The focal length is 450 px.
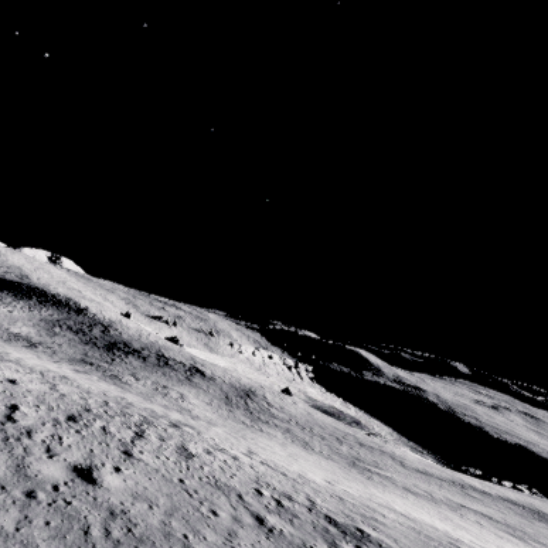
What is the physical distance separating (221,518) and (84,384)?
737 inches

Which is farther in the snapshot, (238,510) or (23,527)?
(238,510)

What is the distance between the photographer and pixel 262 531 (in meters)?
14.3

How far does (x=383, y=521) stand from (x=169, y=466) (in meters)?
9.54

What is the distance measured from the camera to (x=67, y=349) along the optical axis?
62.3 m

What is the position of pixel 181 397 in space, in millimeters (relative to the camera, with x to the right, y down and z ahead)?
(-9767, 13786, 52636)

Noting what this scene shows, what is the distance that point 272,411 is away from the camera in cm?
6105

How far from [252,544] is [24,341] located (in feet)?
177

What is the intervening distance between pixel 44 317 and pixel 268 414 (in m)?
42.6

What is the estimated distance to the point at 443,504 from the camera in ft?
118

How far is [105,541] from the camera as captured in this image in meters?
11.4

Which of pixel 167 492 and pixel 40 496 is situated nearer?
pixel 40 496

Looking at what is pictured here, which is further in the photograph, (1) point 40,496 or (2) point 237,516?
(2) point 237,516

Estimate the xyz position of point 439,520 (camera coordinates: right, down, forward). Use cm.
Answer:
(1012, 1491, 2703)

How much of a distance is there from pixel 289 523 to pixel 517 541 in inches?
941

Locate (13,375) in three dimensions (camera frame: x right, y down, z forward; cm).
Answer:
(-1215, 487, 2347)

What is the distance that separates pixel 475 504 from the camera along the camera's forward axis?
41196mm

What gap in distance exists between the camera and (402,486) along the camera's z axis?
1525 inches

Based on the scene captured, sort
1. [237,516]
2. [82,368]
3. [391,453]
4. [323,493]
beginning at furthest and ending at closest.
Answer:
[391,453] > [82,368] > [323,493] > [237,516]

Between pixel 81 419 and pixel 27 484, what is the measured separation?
22.6 feet

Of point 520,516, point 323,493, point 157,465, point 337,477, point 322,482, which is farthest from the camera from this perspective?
point 520,516

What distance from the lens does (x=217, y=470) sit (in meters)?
19.0

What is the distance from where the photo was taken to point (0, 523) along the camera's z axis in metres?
11.0
